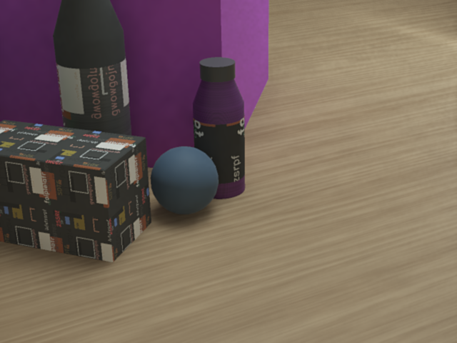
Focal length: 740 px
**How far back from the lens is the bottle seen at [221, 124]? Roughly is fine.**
about 0.62 m

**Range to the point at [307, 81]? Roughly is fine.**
about 0.96 m

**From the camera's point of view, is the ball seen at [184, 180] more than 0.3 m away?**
yes

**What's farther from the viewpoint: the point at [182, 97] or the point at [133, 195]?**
the point at [182, 97]

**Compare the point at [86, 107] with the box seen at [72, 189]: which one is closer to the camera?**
the box seen at [72, 189]

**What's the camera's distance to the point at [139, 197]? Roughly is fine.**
about 0.58 m

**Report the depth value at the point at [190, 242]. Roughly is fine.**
about 0.58 m

